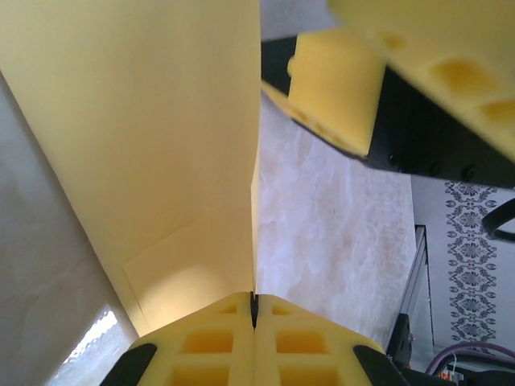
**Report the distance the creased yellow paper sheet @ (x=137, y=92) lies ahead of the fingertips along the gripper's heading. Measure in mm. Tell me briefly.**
Estimated 37 mm.

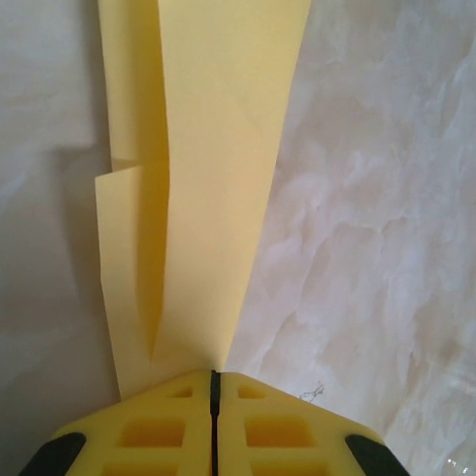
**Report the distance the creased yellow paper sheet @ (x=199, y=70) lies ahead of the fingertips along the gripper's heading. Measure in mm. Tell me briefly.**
Estimated 17 mm.

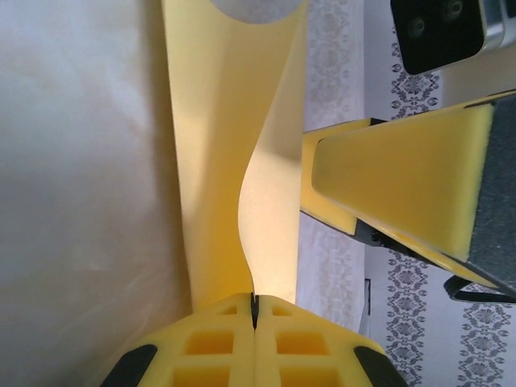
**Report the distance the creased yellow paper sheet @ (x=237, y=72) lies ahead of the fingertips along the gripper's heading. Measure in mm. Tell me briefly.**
Estimated 42 mm.

